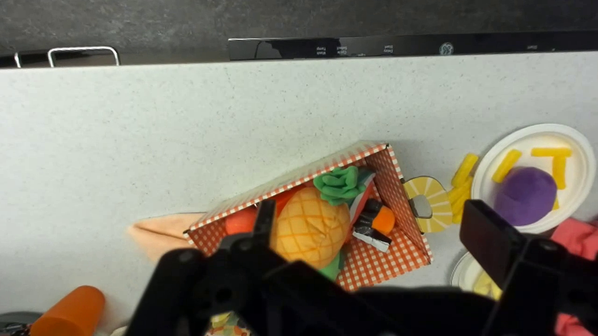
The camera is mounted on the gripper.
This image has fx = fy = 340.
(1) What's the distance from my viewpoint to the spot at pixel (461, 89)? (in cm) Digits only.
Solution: 46.2
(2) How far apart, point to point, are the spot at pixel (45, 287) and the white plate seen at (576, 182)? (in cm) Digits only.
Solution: 85.1
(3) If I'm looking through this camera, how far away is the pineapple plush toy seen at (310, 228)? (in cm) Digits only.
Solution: 37.5
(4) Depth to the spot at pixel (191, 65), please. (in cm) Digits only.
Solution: 44.8
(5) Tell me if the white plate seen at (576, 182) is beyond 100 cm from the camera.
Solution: nope
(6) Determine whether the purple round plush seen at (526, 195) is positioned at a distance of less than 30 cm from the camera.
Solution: nope
